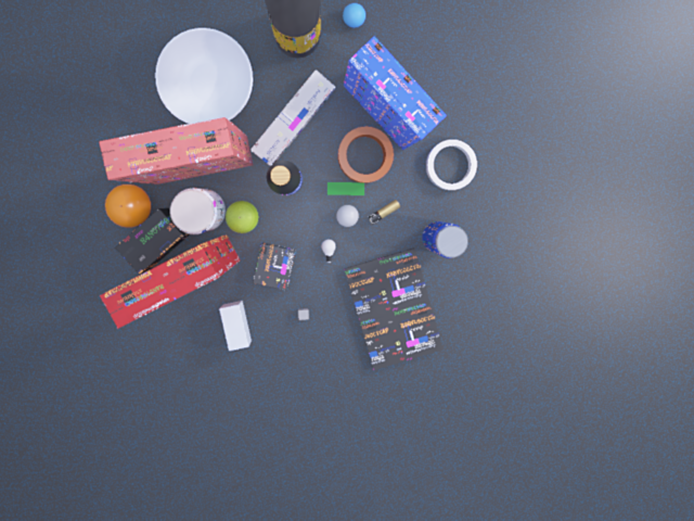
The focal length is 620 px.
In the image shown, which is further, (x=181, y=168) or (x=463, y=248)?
(x=463, y=248)

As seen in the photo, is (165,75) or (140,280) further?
(165,75)

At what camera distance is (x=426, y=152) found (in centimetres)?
123.6

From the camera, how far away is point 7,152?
3.939 feet

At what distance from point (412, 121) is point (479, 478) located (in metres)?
0.767

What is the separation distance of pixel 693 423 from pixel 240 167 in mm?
1087

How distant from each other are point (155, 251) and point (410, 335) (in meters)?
0.521

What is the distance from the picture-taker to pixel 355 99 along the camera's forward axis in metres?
1.220

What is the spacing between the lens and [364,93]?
43.38 inches

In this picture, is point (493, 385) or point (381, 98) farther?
point (493, 385)

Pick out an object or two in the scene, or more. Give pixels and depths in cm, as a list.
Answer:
- box (169, 280): 96.7 cm
- block (346, 188): 121.6 cm

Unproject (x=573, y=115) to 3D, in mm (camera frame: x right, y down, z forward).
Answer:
(452, -290, 1242)

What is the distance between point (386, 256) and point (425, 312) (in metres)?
0.136

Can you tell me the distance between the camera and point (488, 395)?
1291mm

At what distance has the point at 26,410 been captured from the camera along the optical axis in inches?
49.27

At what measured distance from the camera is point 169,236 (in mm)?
1158

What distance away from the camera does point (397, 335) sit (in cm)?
125.1

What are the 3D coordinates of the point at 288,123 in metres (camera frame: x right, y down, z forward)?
(-0.110, -0.261, 1.184)
